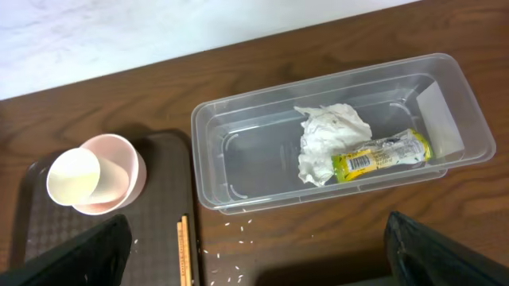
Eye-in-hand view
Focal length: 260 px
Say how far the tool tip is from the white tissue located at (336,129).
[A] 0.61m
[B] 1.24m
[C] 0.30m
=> [C] 0.30m
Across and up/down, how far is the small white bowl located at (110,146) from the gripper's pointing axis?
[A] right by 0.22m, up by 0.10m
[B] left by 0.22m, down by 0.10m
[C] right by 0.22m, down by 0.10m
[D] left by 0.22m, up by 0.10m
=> [B] left by 0.22m, down by 0.10m
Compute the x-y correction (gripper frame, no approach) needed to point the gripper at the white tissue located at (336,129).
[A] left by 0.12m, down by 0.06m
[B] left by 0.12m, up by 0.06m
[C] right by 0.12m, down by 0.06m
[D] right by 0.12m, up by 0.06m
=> [C] right by 0.12m, down by 0.06m
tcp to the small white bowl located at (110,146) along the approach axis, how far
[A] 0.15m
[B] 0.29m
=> [B] 0.29m
